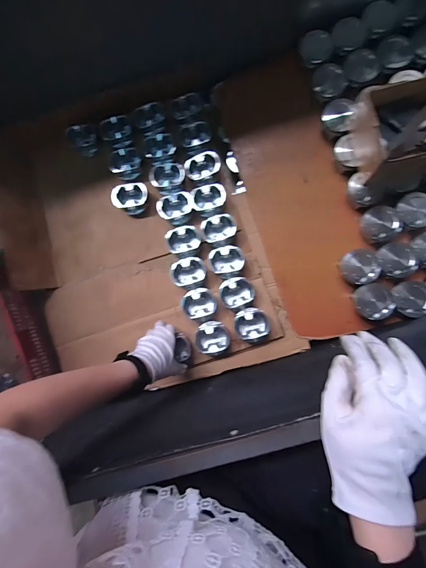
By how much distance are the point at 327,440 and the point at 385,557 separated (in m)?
0.091

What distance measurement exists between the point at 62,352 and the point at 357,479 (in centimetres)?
64.6

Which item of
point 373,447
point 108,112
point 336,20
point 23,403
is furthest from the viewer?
point 108,112

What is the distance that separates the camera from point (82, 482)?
0.313 meters

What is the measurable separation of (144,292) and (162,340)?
0.567 feet

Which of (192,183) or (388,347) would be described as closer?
(388,347)

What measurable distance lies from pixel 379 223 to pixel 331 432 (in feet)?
1.598

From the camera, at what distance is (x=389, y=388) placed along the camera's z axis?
10.68 inches

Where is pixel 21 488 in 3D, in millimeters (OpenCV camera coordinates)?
(-114, 122, 171)

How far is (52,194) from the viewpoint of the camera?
2.491 ft

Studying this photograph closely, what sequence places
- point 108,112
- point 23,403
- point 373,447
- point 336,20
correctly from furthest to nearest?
point 108,112, point 336,20, point 23,403, point 373,447

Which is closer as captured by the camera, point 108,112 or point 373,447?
point 373,447

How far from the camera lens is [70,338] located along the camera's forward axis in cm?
69.6

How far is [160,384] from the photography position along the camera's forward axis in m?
0.676

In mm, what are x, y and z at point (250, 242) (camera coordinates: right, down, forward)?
(89, -97, 681)

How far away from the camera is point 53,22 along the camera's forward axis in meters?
0.541

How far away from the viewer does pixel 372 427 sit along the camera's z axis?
0.259m

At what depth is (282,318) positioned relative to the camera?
665 mm

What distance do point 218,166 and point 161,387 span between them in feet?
1.734

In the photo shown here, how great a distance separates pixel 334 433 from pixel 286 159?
63.0 centimetres

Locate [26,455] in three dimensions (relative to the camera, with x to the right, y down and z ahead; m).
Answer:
(-0.133, 0.122, 0.205)

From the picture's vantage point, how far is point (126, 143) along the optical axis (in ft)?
2.353
